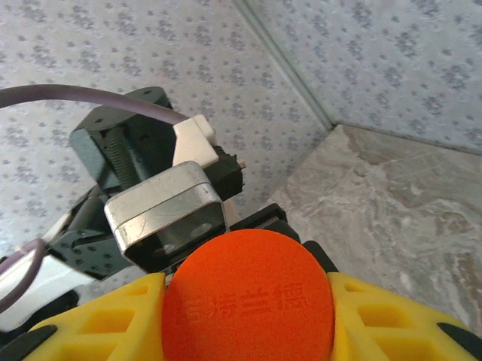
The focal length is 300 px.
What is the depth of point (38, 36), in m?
0.603
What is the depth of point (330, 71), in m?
0.684
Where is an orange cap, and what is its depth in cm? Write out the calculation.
Position in the image: (248, 297)
Edge pixels: (165, 295), (330, 295)
Span in pixels = 330 - 165 = 165 px
True span: about 4.6 cm
Depth = focal length * true span / span in pixels = 300 * 4.6 / 165 = 8.4 cm
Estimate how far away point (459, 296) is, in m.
0.401
